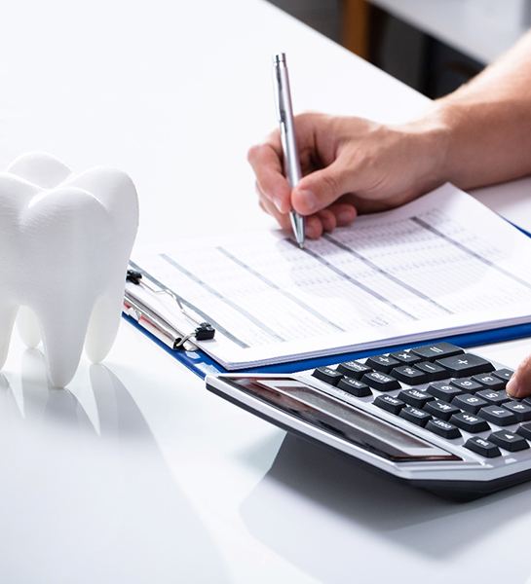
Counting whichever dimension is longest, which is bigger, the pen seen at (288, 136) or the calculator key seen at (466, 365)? The pen.
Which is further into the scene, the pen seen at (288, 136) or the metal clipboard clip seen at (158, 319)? The pen.
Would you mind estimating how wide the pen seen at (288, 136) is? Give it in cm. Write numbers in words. One centimetre.
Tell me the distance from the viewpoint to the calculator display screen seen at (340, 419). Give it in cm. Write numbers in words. Ninety-two centimetres.
